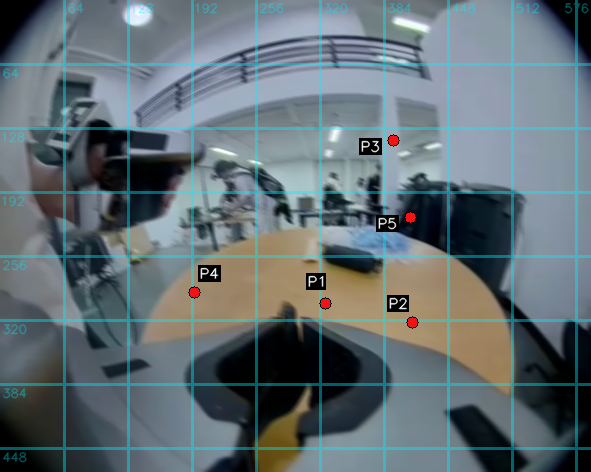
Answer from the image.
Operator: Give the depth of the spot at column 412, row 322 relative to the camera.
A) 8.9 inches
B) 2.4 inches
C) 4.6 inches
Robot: A)
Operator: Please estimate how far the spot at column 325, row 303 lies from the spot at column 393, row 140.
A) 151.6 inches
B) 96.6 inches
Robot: B)
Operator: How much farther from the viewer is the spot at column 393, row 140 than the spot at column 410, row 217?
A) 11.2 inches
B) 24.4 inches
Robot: A)
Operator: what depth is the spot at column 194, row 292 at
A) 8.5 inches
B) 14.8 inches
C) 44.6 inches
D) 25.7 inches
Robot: B)
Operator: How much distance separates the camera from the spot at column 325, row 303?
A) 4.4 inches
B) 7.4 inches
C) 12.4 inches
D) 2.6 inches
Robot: C)
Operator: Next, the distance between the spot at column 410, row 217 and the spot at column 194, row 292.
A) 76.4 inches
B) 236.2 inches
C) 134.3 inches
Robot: A)
